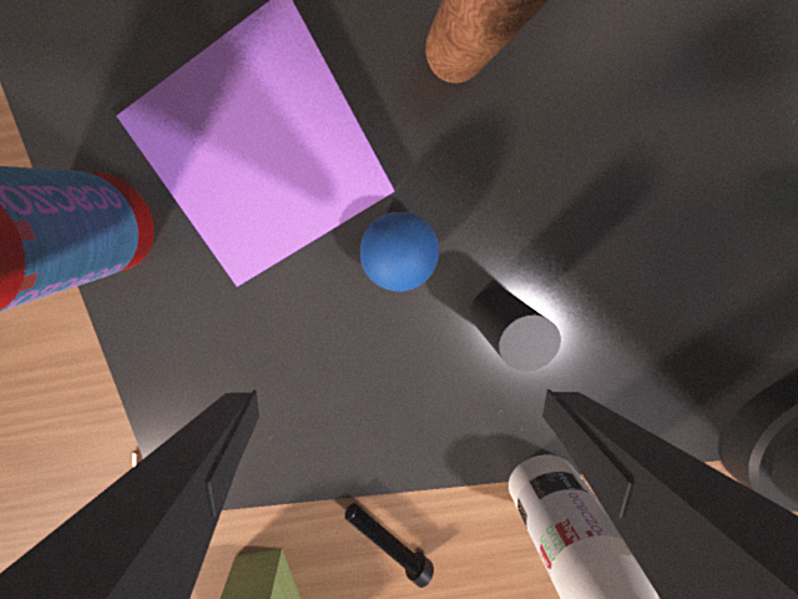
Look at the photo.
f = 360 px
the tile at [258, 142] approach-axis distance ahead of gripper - 108 millimeters
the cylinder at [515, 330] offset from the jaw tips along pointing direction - 67 millimeters
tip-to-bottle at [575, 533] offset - right by 102 millimeters, down by 118 millimeters and forward by 57 millimeters
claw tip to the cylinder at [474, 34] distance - 127 millimeters
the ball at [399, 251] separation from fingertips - 82 millimeters
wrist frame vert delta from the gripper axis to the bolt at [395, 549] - down by 185 millimeters
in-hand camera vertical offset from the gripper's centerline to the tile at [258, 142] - up by 76 millimeters
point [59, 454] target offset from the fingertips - left by 220 millimeters, down by 122 millimeters and forward by 116 millimeters
